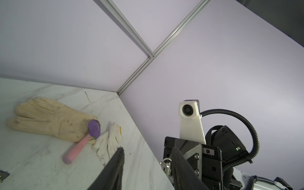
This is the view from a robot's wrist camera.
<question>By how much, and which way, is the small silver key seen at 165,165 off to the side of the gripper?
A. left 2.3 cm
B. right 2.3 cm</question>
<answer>B</answer>
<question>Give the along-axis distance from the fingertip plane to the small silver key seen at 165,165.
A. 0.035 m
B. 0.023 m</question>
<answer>B</answer>
